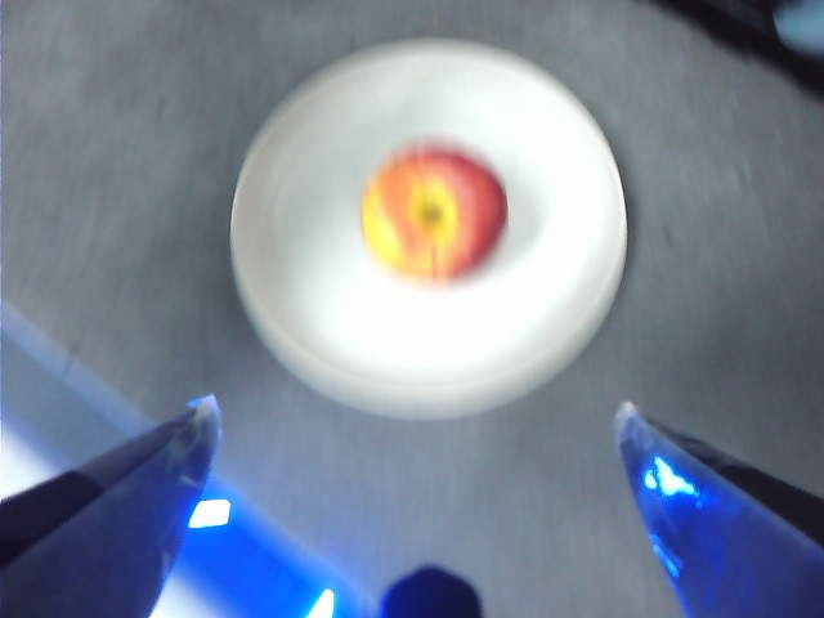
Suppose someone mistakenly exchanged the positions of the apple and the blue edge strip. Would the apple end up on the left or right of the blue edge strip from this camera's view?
left
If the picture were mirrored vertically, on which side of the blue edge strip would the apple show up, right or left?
right
